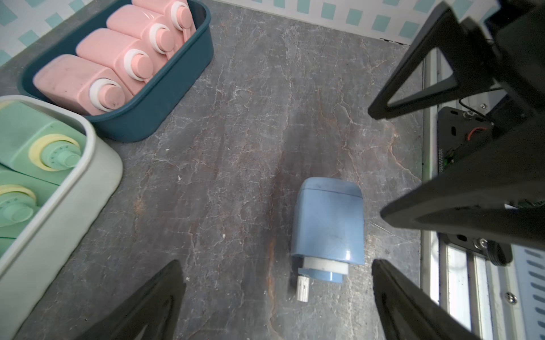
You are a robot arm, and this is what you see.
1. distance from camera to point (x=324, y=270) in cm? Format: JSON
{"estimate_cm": 14.2}
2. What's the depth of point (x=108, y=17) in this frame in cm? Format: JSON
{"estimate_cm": 29.5}
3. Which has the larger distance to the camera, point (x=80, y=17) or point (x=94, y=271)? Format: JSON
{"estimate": "point (x=80, y=17)"}
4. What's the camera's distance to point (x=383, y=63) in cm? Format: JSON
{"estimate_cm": 34.9}
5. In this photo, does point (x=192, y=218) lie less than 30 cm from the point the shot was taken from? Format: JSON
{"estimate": true}
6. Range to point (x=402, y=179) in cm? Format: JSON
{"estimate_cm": 25.2}
